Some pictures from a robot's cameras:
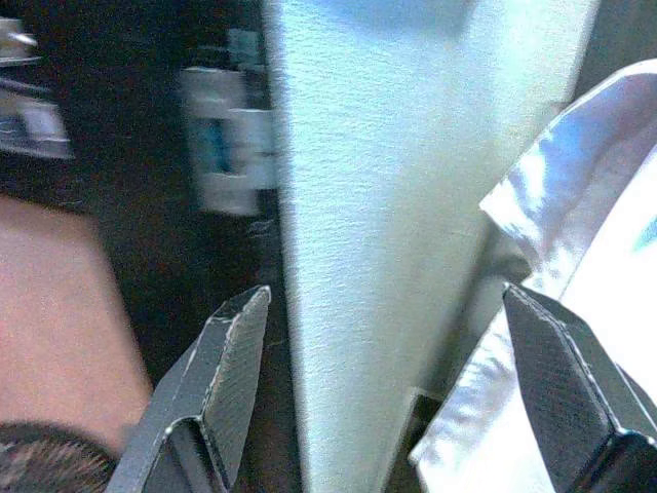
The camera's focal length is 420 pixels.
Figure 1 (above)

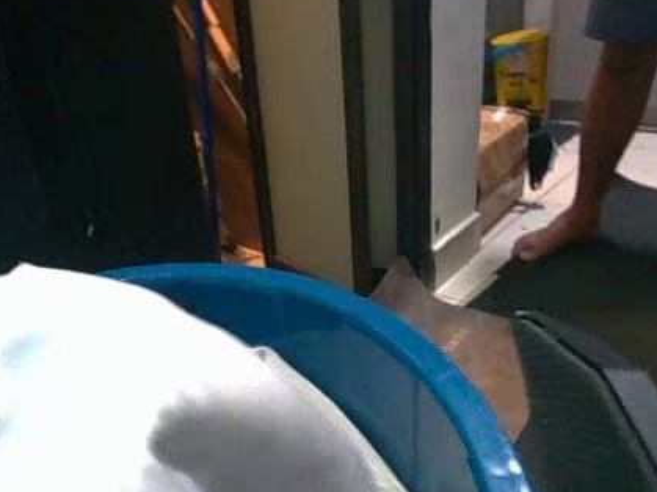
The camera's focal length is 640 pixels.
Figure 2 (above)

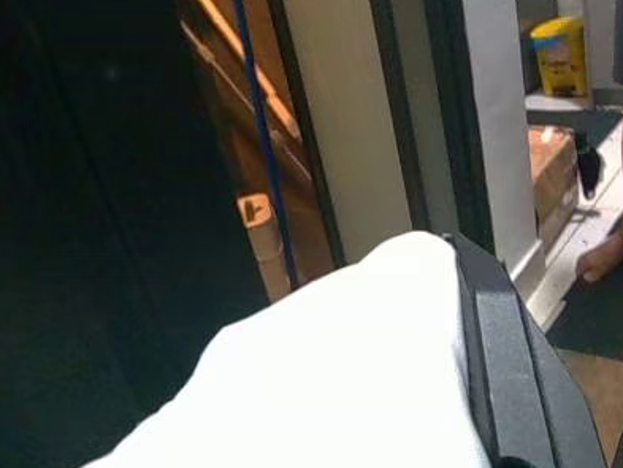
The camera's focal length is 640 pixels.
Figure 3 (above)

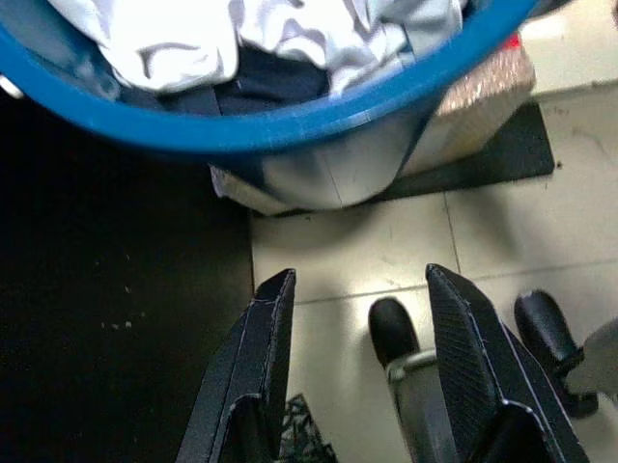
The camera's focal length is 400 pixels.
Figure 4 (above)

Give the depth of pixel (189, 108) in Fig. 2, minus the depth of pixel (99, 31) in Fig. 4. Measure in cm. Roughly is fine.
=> 20 cm
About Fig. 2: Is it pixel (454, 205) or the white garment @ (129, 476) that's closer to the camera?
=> the white garment @ (129, 476)
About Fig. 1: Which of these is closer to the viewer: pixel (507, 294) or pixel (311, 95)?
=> pixel (507, 294)
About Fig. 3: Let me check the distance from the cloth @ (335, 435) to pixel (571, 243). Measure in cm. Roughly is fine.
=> approximately 156 cm
